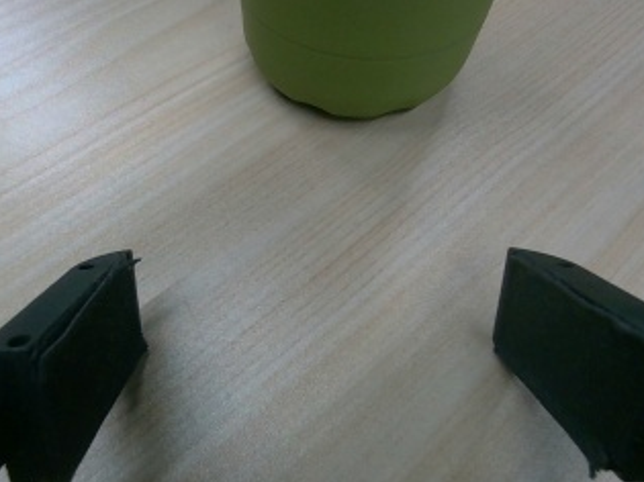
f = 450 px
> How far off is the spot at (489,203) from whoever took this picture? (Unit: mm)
approx. 126mm
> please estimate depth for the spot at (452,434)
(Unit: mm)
approx. 96mm
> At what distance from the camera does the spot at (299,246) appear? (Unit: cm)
approx. 11.5cm
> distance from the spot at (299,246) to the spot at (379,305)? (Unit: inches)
approx. 1.0in
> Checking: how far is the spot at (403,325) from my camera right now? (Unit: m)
approx. 0.107m
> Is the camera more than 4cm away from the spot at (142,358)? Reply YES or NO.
YES
